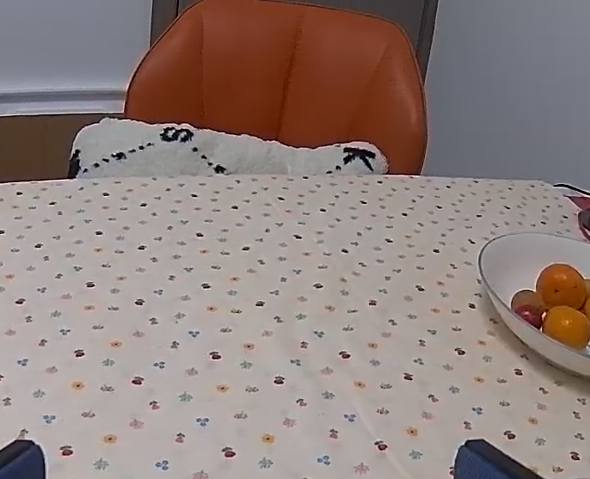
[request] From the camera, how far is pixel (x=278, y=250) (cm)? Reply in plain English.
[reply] Seen from the camera, pixel (x=278, y=250) lies at a depth of 55.5 cm.
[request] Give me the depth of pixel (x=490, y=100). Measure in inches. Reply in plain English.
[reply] The camera is separated from pixel (x=490, y=100) by 67.9 in.
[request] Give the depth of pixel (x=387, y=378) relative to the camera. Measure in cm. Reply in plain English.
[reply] The range from the camera to pixel (x=387, y=378) is 41.5 cm.
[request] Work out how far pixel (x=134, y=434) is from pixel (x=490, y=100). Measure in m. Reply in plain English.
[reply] A straight line from pixel (x=134, y=434) to pixel (x=490, y=100) would be 1.610 m long.
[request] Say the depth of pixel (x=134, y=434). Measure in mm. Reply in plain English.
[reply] Pixel (x=134, y=434) is at a depth of 337 mm.
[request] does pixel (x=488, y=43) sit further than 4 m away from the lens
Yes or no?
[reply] No.
